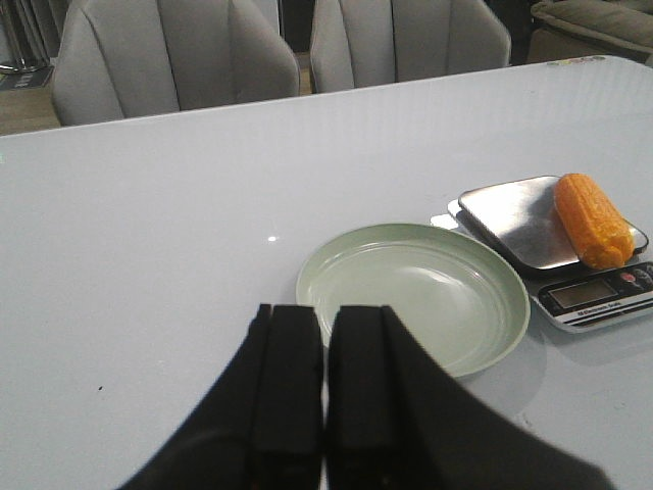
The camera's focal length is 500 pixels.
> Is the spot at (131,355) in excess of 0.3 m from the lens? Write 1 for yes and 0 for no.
1
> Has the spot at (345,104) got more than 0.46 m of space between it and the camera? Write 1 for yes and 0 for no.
1
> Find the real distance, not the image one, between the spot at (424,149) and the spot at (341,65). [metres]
0.54 m
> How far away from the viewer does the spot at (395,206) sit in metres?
0.60 m
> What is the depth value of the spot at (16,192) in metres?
0.66 m
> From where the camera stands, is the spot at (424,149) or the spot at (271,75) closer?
The spot at (424,149)
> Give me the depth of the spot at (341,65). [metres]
1.18 m
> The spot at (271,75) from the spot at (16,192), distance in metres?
0.60 m
